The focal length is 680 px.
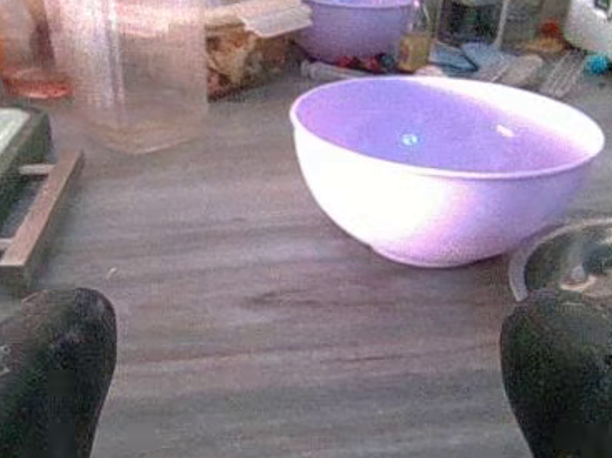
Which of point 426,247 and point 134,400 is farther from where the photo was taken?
point 426,247

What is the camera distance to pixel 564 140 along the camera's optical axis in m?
0.32

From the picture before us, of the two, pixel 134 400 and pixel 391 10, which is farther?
pixel 391 10

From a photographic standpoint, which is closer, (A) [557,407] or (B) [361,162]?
(A) [557,407]

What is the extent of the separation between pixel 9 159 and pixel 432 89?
0.23m

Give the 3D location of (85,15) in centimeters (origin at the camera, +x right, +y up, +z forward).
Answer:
(-12.8, 12.3, 38.8)

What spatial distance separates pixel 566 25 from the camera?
0.71m

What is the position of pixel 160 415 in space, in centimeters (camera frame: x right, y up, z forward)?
(-4.8, -6.2, 21.4)

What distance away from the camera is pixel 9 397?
63 millimetres

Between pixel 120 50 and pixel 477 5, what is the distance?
41.0cm

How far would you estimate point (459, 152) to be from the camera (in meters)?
0.36

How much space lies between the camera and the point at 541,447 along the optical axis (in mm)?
89

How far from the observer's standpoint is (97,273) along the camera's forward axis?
0.953 ft

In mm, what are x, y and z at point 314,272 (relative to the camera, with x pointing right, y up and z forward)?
(3, -20, 301)

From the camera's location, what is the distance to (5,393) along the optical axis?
64 mm

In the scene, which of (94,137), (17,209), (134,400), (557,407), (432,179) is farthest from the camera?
(94,137)

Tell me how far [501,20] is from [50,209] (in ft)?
1.75

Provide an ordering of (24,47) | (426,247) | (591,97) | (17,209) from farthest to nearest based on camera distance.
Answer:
(591,97) > (24,47) > (17,209) > (426,247)

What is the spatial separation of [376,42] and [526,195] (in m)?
0.38

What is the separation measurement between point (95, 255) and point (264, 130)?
196 millimetres

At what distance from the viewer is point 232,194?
373 millimetres

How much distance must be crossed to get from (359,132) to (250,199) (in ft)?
0.22

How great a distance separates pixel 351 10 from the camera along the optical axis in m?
0.59
